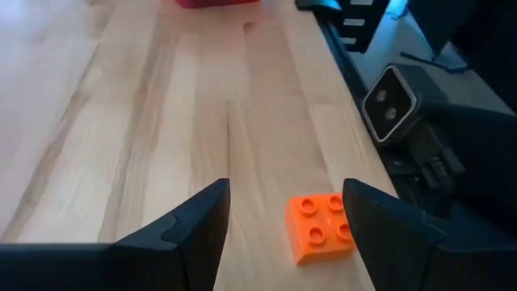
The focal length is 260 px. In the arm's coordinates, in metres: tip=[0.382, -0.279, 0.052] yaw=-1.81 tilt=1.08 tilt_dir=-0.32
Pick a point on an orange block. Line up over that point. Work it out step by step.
Orange block: at (318, 229)
Where the gripper would land: (264, 243)
Gap right in the picture ≈ 0.026 m
Gap up in the picture ≈ 0.000 m
Picture right, in the arm's axes = (cos(yaw), sin(yaw)) = (cos(-1.81), sin(-1.81)) = (-0.237, -0.972)
Picture up, in the arm's axes = (-sin(yaw), cos(yaw)) = (0.972, -0.237)
Move = gap right × picture right + gap up × picture up = 0.026 × (-0.237, -0.972) + 0.000 × (0.972, -0.237) = (-0.006, -0.025) m
New position = tip + move = (0.382, -0.279) + (-0.006, -0.025) = (0.376, -0.304) m
Length of the move = √((-0.006)² + (-0.025)²) = 0.026 m
Already lined up (within 0.02 m)? 0.026 ≥ 0.02, so no
